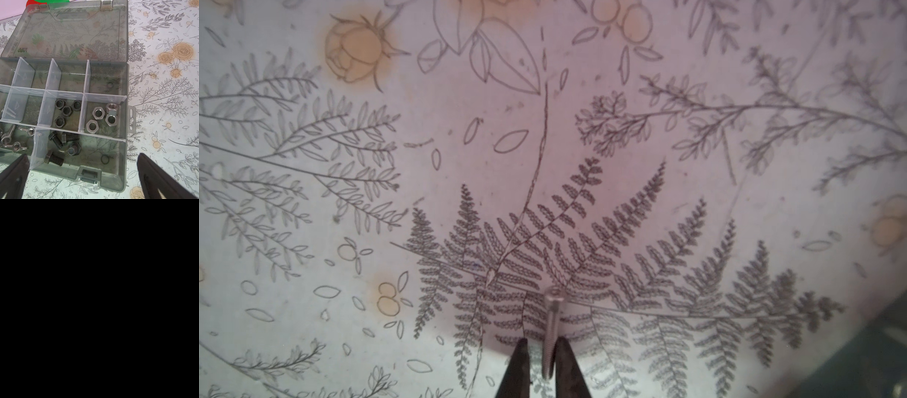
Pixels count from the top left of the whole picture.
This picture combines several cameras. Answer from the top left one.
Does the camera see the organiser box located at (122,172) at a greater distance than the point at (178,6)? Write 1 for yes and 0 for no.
0

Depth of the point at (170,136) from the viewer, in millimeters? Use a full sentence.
The point at (170,136) is at a depth of 234 millimeters.

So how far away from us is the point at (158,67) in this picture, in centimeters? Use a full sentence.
The point at (158,67) sits 27.2 centimeters from the camera.

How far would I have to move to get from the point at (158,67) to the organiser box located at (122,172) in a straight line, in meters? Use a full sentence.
The point at (158,67) and the organiser box located at (122,172) sit about 0.216 meters from each other.

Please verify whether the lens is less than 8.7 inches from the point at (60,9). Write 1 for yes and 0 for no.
0

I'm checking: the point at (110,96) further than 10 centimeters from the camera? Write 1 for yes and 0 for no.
1

